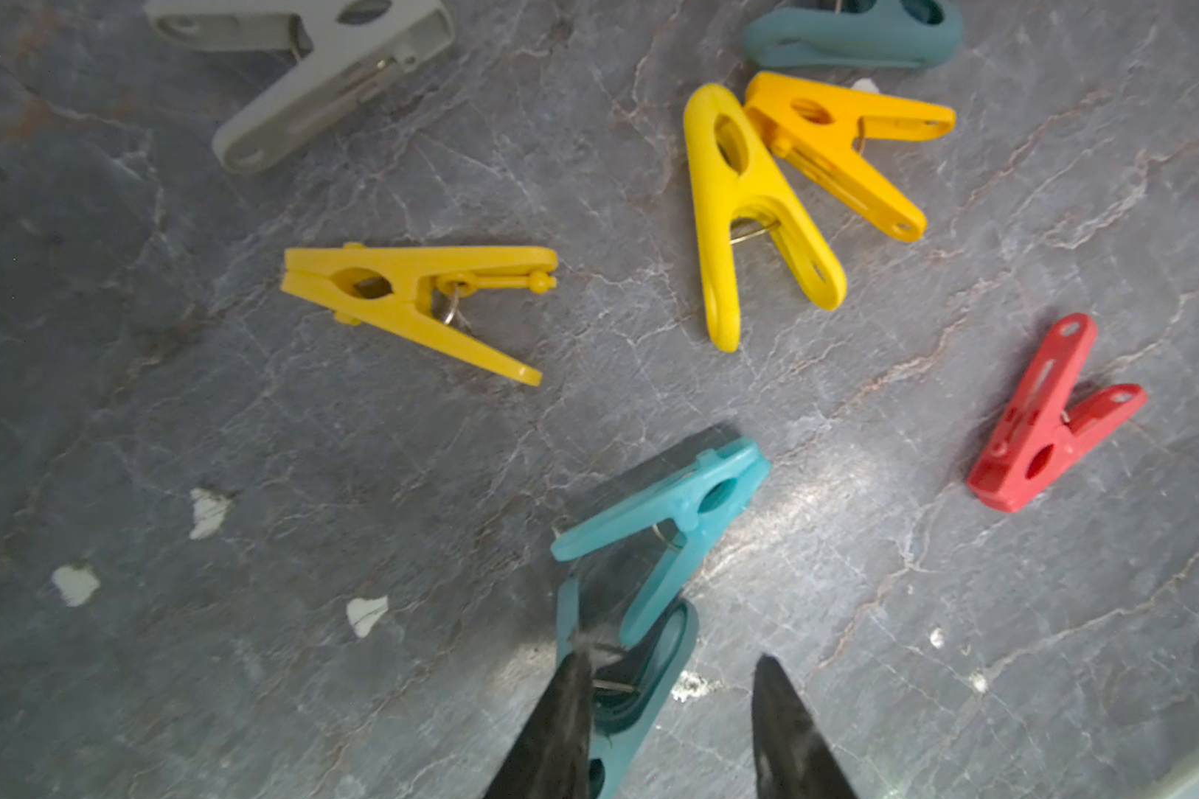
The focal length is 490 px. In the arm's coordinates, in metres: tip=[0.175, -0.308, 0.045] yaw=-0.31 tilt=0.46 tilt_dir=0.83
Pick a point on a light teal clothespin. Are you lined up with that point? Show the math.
Light teal clothespin: at (623, 712)
Going straight down, the gripper lands at: (645, 612)
Offset right in the picture ≈ -0.006 m
Offset up in the picture ≈ -0.024 m
Picture right, in the arm's axes = (cos(yaw), sin(yaw)) = (cos(-0.31), sin(-0.31)) = (0.952, -0.305)
Picture up, in the arm's axes = (-sin(yaw), cos(yaw)) = (0.305, 0.952)
Move = offset right × picture right + offset up × picture up = -0.006 × (0.952, -0.305) + (-0.024) × (0.305, 0.952) = (-0.013, -0.021) m
Goal = tip + move = (0.175, -0.308) + (-0.013, -0.021) = (0.162, -0.329) m
Distance to move = √((-0.013)² + (-0.021)²) = 0.025 m
Lined up (within 0.02 m)? 0.025 ≥ 0.02, so no
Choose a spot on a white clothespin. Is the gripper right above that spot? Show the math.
White clothespin: at (363, 27)
Going straight down, the gripper lands at: (645, 612)
Offset right in the picture ≈ -0.058 m
Offset up in the picture ≈ 0.121 m
Picture right, in the arm's axes = (cos(yaw), sin(yaw)) = (cos(-0.31), sin(-0.31)) = (0.952, -0.305)
Picture up, in the arm's axes = (-sin(yaw), cos(yaw)) = (0.305, 0.952)
Move = offset right × picture right + offset up × picture up = -0.058 × (0.952, -0.305) + 0.121 × (0.305, 0.952) = (-0.018, 0.133) m
Goal = tip + move = (0.175, -0.308) + (-0.018, 0.133) = (0.157, -0.175) m
Distance to move = √((-0.018)² + 0.133²) = 0.134 m
Lined up (within 0.02 m)? 0.134 ≥ 0.02, so no
